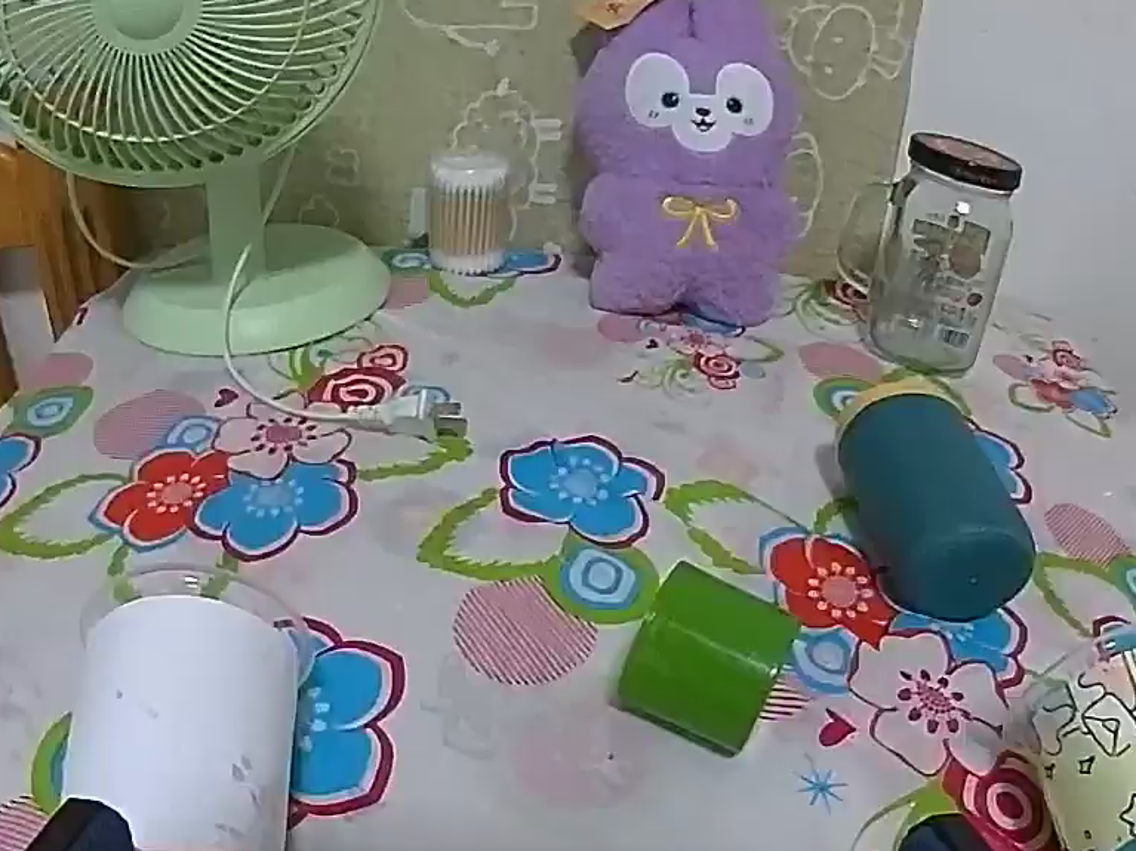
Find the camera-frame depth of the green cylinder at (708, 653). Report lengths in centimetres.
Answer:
Somewhere near 27.9 cm.
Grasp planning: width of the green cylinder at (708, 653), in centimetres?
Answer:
Around 4.6 cm, I'd say.
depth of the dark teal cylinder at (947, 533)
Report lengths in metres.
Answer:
0.328 m from the camera.
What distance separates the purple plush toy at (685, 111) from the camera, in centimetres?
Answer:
49.6 cm or so.
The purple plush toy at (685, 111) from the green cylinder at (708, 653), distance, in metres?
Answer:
Just about 0.369 m.
